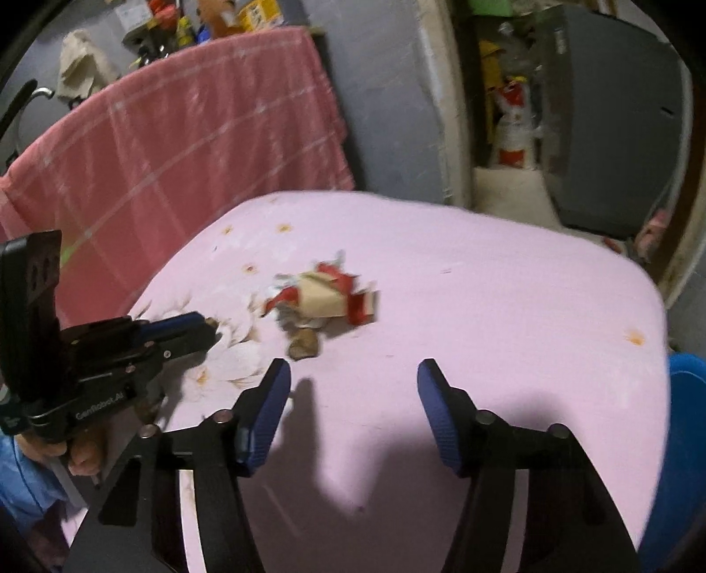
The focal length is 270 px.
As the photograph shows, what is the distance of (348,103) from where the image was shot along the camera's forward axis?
0.511 m

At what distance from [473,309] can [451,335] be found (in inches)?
0.81

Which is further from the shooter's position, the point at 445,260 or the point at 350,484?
the point at 445,260

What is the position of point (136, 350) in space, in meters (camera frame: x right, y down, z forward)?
(-0.125, 0.033, 0.120)

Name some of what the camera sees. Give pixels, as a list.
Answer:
- blue bin [686,441]

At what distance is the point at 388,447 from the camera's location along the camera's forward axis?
0.332 feet

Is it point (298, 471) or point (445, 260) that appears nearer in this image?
point (298, 471)

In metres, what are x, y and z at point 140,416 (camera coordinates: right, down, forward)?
(-0.142, 0.083, 0.129)

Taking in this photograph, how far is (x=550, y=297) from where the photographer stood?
12.4 cm

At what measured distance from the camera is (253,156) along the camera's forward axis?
363 millimetres

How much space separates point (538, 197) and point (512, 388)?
123.2 cm

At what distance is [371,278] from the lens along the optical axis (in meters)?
0.173

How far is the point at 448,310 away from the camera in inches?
5.54

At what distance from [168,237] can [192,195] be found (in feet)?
0.210

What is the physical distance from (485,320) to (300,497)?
4.86 inches

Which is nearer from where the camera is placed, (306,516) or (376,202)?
(306,516)

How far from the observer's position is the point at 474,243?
0.559 ft

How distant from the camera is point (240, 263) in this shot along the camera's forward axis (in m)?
0.217
